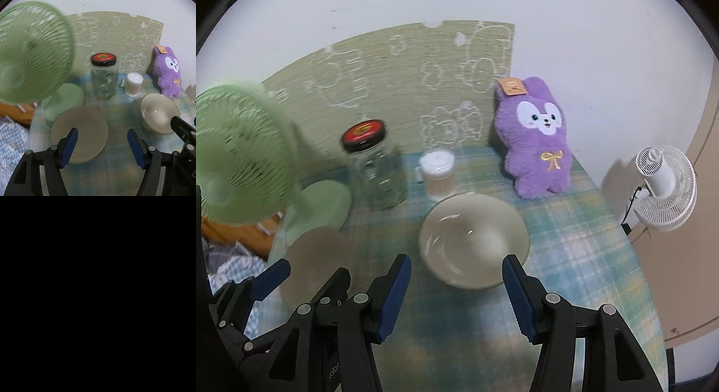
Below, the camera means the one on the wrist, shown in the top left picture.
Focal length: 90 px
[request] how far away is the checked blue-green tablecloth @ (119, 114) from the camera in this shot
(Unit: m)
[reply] 0.272
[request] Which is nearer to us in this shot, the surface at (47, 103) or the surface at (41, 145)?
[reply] surface at (41, 145)
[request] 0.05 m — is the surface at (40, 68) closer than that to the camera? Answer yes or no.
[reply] no
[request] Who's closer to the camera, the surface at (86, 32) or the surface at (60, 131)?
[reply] surface at (60, 131)
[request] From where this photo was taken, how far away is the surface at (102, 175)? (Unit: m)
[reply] 0.160
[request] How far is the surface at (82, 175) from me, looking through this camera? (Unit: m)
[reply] 0.160
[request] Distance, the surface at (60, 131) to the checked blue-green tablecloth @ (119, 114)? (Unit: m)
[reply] 0.174
